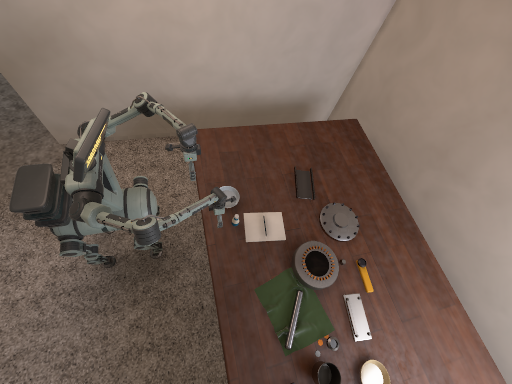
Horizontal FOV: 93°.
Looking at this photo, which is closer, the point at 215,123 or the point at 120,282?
the point at 120,282

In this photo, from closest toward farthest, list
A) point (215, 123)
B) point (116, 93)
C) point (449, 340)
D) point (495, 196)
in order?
point (449, 340)
point (495, 196)
point (116, 93)
point (215, 123)

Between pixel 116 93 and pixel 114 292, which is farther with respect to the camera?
pixel 116 93

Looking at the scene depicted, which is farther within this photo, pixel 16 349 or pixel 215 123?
pixel 215 123

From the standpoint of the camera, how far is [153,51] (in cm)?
176.8

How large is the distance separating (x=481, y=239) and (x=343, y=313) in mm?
1045

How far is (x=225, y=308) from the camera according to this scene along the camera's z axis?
1205 millimetres

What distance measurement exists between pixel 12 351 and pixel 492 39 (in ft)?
11.267

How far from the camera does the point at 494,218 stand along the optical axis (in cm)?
144.7

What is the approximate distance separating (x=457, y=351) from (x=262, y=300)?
1084 millimetres

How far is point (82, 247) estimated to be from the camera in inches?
56.11

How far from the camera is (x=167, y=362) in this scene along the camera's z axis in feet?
5.451

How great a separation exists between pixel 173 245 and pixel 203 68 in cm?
148.3

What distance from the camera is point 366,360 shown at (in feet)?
3.941

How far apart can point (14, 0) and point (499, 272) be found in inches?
126.51

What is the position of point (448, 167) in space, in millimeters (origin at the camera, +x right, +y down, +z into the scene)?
(1320, -168, 1662)

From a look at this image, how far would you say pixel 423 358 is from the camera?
4.101 ft

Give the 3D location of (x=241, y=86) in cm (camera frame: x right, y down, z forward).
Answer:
(-13.3, -96.8, 222.4)

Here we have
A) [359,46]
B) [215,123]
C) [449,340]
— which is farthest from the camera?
[215,123]

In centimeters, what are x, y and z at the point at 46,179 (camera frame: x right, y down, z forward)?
(-98.4, -5.9, 113.9)

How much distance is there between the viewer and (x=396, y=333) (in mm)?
1286

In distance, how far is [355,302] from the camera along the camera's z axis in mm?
1312

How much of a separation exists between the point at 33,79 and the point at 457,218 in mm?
3128
